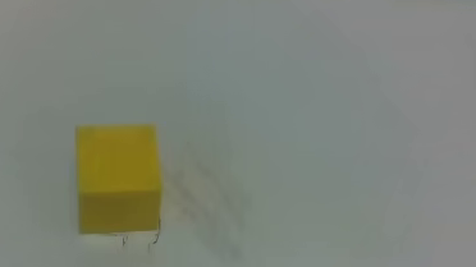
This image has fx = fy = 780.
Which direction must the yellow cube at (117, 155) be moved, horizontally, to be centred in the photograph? Right
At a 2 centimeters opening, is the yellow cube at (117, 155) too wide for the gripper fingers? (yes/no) Yes
